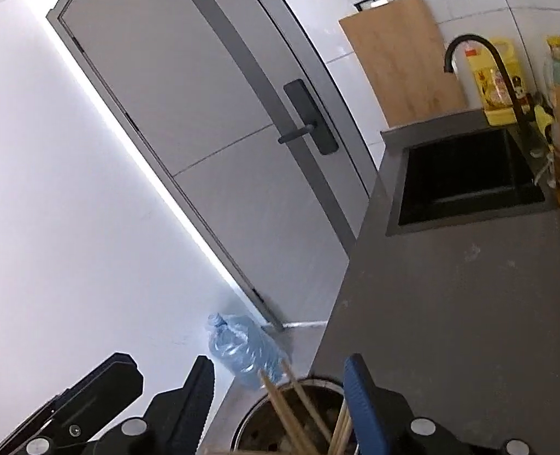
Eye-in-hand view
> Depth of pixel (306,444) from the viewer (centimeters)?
21.8 centimeters
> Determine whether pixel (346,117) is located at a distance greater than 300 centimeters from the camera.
no
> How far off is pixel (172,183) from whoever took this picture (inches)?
60.2 inches
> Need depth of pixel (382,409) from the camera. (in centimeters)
8.0 centimeters
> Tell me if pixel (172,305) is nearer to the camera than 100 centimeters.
no
